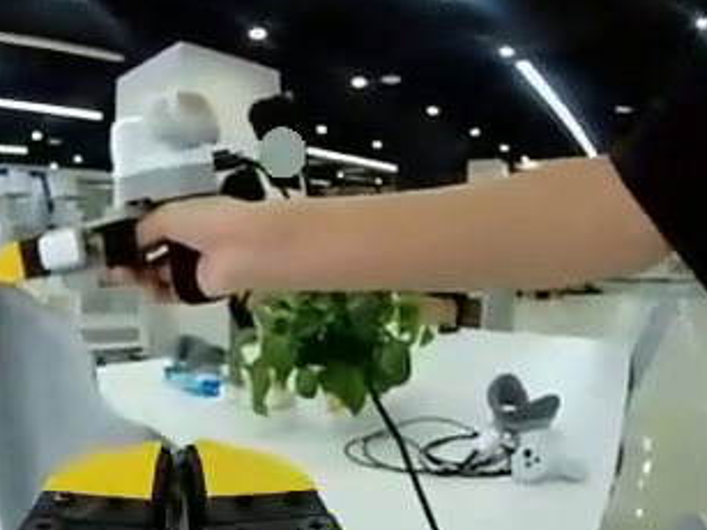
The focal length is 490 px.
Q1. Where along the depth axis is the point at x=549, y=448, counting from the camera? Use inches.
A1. Roughly 27.7 in from the viewpoint.

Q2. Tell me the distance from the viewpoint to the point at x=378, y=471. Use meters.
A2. 0.748 m.

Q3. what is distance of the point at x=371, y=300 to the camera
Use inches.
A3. 35.2 in, roughly.

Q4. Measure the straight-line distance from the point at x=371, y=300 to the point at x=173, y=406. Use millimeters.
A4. The distance is about 474 mm.

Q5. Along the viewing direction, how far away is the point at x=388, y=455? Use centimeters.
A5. That's 81.0 cm.

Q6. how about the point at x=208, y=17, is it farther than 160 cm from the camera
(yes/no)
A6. Yes.

